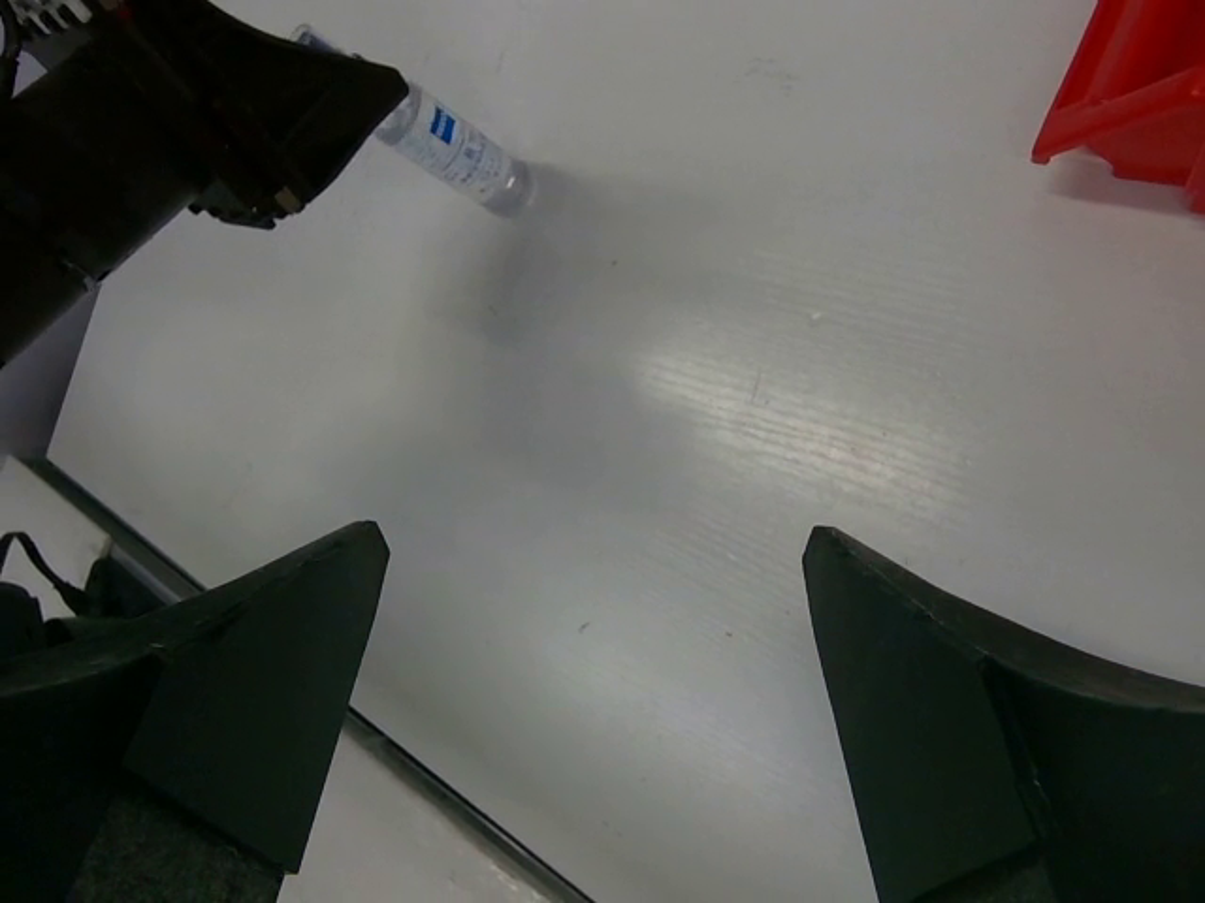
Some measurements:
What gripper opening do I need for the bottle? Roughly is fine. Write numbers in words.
Three centimetres.

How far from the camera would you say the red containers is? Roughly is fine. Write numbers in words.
Twenty-one centimetres.

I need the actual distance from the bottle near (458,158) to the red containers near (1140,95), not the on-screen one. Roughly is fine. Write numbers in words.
Twenty-eight centimetres.

